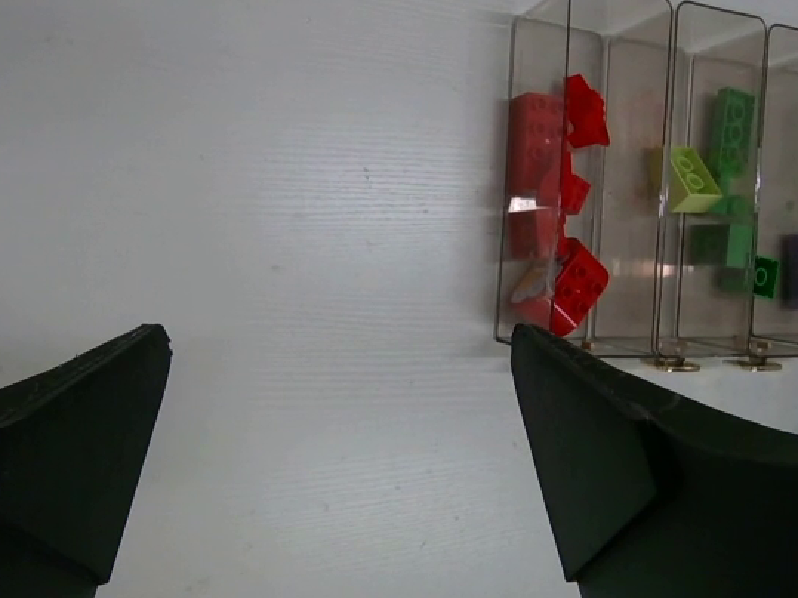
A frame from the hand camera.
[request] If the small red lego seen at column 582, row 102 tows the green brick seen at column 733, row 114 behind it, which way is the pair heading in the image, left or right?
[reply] left
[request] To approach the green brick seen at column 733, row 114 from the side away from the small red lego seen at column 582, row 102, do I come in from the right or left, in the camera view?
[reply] right
